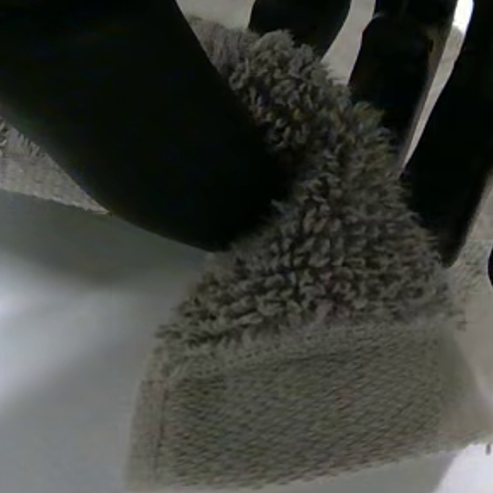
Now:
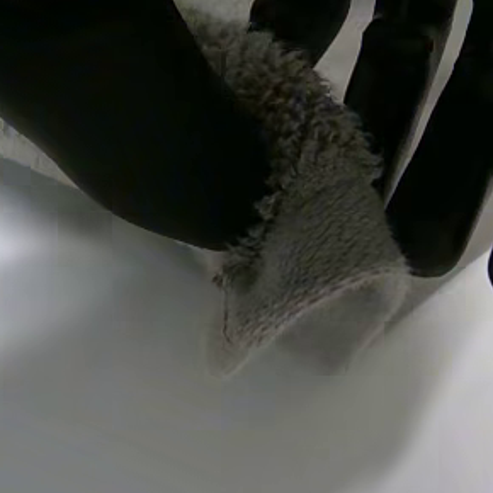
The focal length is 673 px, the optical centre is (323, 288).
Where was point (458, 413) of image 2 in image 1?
out of view
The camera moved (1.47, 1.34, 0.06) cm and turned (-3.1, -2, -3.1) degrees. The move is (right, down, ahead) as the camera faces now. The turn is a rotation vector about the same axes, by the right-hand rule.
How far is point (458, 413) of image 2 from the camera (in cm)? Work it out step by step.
Same point in image 1: out of view, so can't triangulate
Depth: about 18.5 cm
